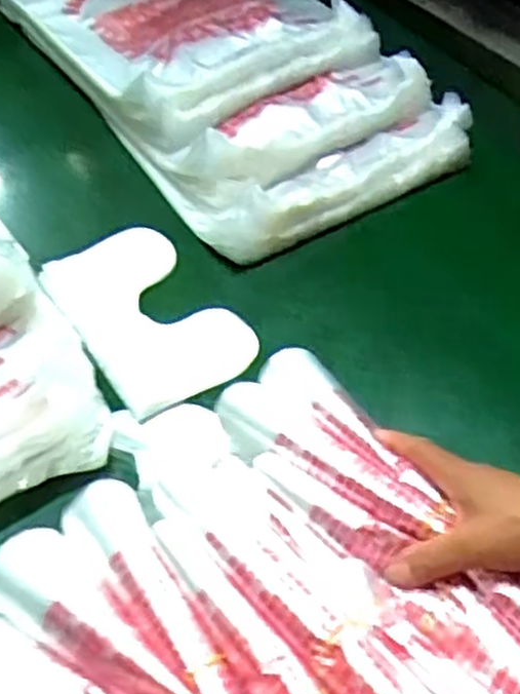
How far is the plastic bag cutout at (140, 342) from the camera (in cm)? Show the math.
Opposite edges: (100, 241), (204, 392)
Real size ≈ 15.6 cm
Size in pixels = √((204 - 100)² + (392 - 241)²) = 183 px
Focal length ≈ 790 px
Depth = focal length · real size / size in pixels = 790 · 15.6 / 183 = 67.3 cm
